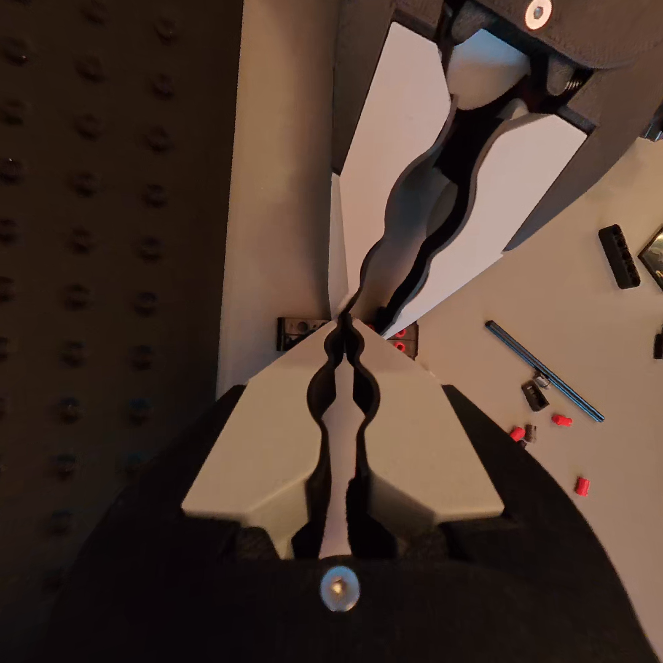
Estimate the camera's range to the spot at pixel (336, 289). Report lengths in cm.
Looks like 14.8 centimetres.
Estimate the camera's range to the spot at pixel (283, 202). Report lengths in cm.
Looks like 17.1 centimetres.
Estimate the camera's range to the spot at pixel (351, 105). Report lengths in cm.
Looks like 10.7 centimetres.
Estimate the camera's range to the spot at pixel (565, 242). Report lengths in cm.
Looks like 19.9 centimetres.
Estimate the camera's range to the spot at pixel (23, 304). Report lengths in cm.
Looks like 13.2 centimetres.
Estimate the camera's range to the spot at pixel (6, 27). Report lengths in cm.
Looks like 13.5 centimetres.
